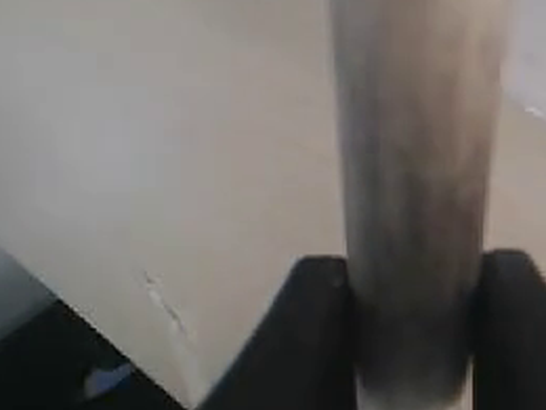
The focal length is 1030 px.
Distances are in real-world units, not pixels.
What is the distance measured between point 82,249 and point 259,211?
17.8 centimetres

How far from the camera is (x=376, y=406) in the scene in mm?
124

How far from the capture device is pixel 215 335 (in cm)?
39.1

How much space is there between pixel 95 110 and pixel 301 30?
0.147 metres

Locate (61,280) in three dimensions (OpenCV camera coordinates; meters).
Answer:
(-0.099, 0.034, 0.520)

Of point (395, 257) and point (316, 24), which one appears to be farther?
point (316, 24)

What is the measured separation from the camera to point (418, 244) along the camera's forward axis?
0.332ft

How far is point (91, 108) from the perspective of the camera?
366 millimetres

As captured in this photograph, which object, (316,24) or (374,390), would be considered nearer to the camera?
(374,390)

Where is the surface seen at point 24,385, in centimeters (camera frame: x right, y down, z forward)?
(-27.1, 19.4, 124.1)

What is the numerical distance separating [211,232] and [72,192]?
0.370 feet

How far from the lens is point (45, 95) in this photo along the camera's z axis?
0.396m

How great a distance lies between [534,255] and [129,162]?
7.38 inches

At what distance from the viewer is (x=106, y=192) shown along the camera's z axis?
40.2 cm

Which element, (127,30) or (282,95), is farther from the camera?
(127,30)

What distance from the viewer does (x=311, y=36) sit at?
0.757 ft

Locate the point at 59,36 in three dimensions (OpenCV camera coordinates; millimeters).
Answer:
(-71, -56, 353)

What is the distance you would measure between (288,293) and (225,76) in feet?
0.563

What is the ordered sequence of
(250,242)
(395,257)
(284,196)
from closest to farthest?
(395,257)
(284,196)
(250,242)

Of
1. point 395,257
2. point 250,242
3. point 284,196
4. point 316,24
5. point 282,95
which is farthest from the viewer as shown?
point 250,242

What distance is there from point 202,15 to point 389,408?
16.3 cm

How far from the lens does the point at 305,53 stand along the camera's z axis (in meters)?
0.236

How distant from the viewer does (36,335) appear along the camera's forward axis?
49.37 inches
